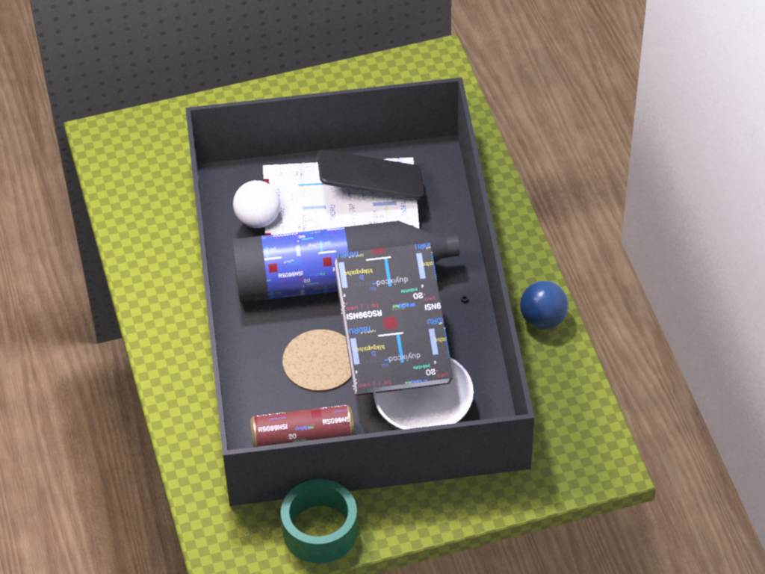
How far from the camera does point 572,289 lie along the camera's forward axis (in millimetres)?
3956

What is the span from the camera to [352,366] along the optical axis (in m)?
2.99

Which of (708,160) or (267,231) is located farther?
(708,160)

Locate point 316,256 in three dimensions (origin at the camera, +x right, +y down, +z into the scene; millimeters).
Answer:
(-91, -41, 3082)

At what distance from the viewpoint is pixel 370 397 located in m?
3.04

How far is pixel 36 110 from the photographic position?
13.908 feet

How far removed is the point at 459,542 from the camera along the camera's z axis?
9.547ft

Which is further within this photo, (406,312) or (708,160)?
(708,160)

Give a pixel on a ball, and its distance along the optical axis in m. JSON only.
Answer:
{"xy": [544, 305], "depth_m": 3.062}

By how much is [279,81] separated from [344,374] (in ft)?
1.84

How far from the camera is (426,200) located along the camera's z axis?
3.25m

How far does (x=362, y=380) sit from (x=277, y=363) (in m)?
0.16

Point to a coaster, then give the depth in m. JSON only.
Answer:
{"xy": [317, 360], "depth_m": 3.077}

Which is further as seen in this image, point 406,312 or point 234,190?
point 234,190

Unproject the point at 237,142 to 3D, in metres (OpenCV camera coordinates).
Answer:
(-0.212, -0.211, 3.278)

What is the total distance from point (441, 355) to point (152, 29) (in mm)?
734

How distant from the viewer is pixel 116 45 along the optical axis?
11.029 ft

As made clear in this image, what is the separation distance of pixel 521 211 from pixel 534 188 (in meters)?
0.86

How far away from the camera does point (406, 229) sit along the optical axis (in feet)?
10.20
